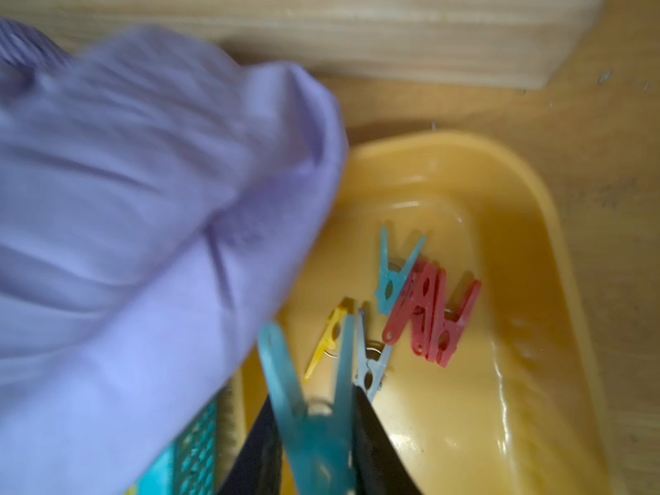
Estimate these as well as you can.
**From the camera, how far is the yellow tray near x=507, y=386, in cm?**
I'd estimate 17.4 centimeters.

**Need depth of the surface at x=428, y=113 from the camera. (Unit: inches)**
I'd estimate 8.4 inches.

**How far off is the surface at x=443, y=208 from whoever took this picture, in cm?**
19.5 centimeters from the camera.

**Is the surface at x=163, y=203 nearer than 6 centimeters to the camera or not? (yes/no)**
No.

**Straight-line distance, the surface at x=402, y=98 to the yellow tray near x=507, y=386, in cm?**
Looks like 19.6 centimeters.

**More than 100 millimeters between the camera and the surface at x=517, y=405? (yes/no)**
Yes.

